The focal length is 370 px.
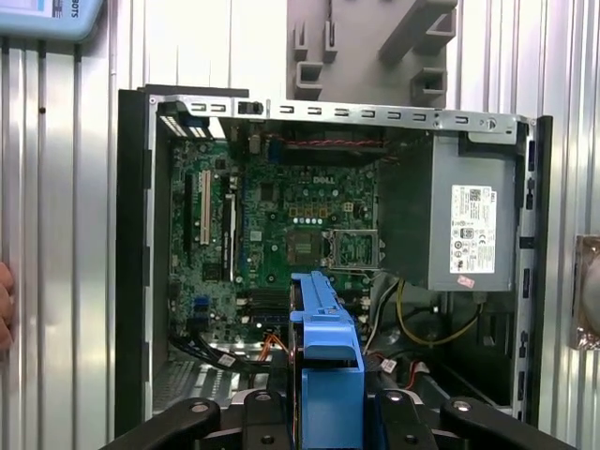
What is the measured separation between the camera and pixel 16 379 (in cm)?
44.3

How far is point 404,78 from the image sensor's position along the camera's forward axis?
0.474 metres

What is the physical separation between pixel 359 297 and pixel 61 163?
395mm

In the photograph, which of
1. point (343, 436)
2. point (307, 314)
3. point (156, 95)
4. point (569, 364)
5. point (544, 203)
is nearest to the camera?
point (343, 436)

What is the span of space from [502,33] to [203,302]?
52.5 cm

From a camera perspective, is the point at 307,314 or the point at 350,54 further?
the point at 350,54

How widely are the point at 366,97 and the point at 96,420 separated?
1.720 feet

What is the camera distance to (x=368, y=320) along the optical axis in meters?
0.468

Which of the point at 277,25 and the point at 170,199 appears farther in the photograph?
the point at 277,25

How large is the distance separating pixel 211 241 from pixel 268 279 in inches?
3.25

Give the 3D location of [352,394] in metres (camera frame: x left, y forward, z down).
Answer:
(-0.019, 0.126, 0.056)

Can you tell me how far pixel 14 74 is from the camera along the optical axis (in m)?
0.436

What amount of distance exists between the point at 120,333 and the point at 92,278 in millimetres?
201

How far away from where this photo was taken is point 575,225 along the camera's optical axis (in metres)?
0.513

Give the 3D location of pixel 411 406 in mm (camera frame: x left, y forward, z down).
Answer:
(-33, 108, 52)

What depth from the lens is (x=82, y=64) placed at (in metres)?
0.443

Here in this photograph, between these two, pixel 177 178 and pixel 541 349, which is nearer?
pixel 541 349

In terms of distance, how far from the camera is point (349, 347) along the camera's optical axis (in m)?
0.128

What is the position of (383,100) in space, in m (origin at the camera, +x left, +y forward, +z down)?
(-0.110, 0.473, -0.164)

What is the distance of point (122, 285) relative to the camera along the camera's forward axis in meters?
0.284

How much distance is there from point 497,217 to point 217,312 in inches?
12.49

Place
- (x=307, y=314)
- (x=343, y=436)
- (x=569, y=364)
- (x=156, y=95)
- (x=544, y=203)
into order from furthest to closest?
(x=569, y=364) → (x=544, y=203) → (x=156, y=95) → (x=307, y=314) → (x=343, y=436)

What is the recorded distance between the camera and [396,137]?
0.338 metres
